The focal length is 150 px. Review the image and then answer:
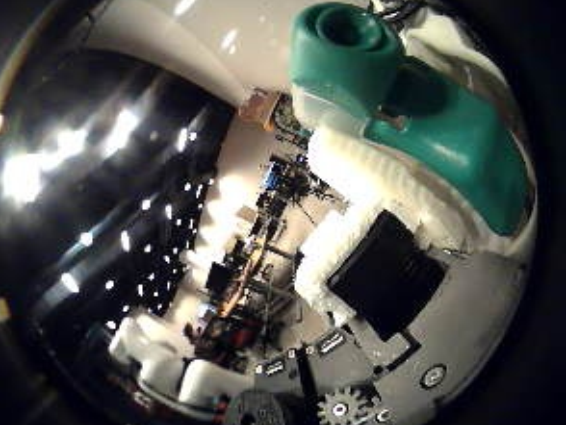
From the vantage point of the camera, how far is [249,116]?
1.769 meters

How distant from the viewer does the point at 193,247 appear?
6394 millimetres

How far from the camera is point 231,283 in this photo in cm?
206.7

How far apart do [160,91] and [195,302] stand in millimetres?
7618

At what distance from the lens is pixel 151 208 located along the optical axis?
3368mm

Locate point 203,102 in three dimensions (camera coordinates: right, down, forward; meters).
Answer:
(-2.271, -3.180, 3.208)

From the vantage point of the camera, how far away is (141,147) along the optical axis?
2223 mm

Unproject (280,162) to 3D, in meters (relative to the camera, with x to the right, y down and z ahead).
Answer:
(-0.081, -1.641, 4.688)

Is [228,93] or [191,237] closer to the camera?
[228,93]

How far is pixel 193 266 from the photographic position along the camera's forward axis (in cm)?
601.6

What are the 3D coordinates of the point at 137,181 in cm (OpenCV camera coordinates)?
(-355.0, -71.5, 253.3)

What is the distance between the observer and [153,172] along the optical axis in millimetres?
2900

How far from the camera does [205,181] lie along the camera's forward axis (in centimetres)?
532.6

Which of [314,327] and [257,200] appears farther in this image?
[257,200]

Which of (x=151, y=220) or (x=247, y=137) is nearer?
(x=151, y=220)

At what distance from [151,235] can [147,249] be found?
54.7 cm

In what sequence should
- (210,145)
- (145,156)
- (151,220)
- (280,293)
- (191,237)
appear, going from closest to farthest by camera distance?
1. (280,293)
2. (145,156)
3. (151,220)
4. (210,145)
5. (191,237)

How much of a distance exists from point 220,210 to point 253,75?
5.400 meters

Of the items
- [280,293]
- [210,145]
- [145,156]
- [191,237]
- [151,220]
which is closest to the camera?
[280,293]

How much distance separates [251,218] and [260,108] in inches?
172.10

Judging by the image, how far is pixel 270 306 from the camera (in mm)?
2771

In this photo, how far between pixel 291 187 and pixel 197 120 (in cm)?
344.6

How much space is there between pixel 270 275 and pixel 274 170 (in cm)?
310.9
